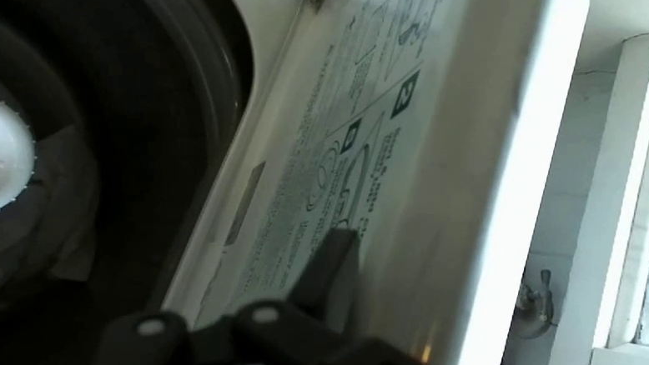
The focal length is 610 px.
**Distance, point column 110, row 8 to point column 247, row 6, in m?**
About 0.429m.

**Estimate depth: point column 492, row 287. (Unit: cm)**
About 48.2cm.

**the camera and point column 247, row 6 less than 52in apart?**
Yes.

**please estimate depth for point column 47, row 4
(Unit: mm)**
About 935mm.

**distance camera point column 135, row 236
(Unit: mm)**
About 962mm.

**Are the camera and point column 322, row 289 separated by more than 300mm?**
No.

